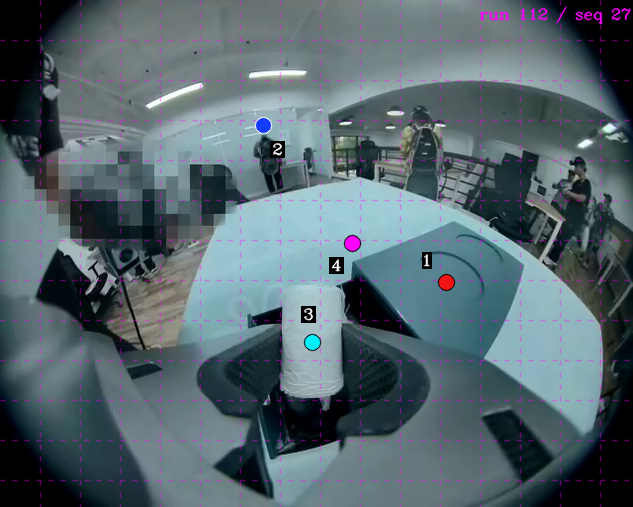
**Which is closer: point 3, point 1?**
point 3

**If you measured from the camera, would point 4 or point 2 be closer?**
point 4

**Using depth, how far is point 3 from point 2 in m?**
5.032 m

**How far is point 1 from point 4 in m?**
0.211 m

